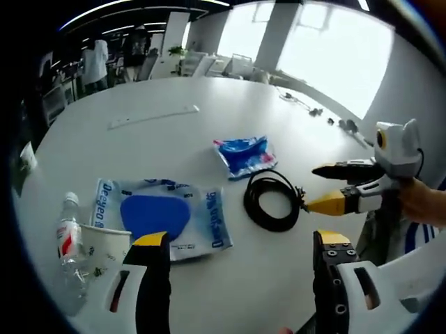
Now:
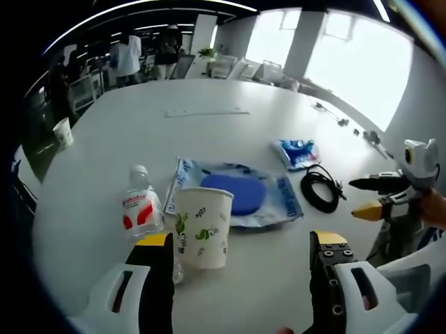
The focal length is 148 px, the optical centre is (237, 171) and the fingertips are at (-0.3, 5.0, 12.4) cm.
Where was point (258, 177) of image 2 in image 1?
[183, 194]
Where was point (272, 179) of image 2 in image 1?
[200, 196]
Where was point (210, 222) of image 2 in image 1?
[100, 261]
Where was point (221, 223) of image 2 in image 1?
[110, 263]
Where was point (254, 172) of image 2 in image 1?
[180, 188]
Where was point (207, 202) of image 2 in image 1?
[97, 241]
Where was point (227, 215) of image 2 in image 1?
[117, 254]
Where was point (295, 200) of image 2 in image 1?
[222, 226]
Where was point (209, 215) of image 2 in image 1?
[99, 255]
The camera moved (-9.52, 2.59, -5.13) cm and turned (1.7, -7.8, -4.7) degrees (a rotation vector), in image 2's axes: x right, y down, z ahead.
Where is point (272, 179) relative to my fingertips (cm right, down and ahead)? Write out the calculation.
In image 1: (200, 196)
Lens distortion: small
With the camera's turn undone = (200, 196) rotated by (-1.7, 7.8, 4.7) degrees = (219, 198)
Disparity in x = 219 - 272 = -53 px
Pixels from centre = 219 - 237 = -18 px
Depth = (focal length × move right - pixels from centre × move ahead) / disparity = (148 × (-9.52) - (-18) × (-5.13)) / (-53) = (-1408.96 - 92.34) / (-53) = -1501.3 / (-53) = 28.3 cm
Right of the camera = (x - centre x) × depth / focal length = (272 - 237) × 28.3 / 148 = 6.7 cm
Down from the camera = (y - centre y) × depth / focal length = (179 - 171) × 28.3 / 148 = 1.5 cm
Offset = (right, down, depth) - fingertips = (6.7, 1.5, 28.3) - (-0.3, 5.0, 12.4) = (7.0, -3.5, 15.9) cm
Between the fingers? no
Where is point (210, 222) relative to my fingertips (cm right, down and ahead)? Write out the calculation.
In image 1: (100, 261)
Lens distortion: too large to triangulate
Estimated depth ≈ 13.6 cm
Right of the camera ≈ -2.6 cm
Down from the camera ≈ 4.9 cm
Offset = (right, down, depth) - fingertips = (-2.6, 4.9, 13.6) - (-0.3, 5.0, 12.4) = (-2.3, -0.1, 1.2) cm
Between the fingers? maybe
